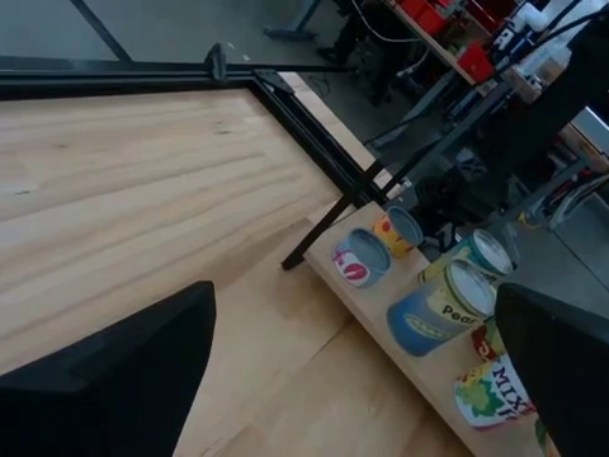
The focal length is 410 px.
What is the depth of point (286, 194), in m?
0.58
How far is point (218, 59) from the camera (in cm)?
63.2
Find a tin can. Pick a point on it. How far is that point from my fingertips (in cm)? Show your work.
Where the fingertips would meet: at (364, 304), depth ~ 11.0 cm
Tin can: at (362, 258), depth ~ 46.0 cm
Forward = object depth - fingertip depth = 46.0 - 11.0 = 35.0 cm
Right of the fingertips ~ 3.0 cm
Down from the fingertips ~ 1.0 cm
Total distance = sqrt(forward**2 + right**2 + down**2) = sqrt(35.0**2 + 3.0**2 + 1.0**2) = 35.1 cm
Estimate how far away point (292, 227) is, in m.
0.54
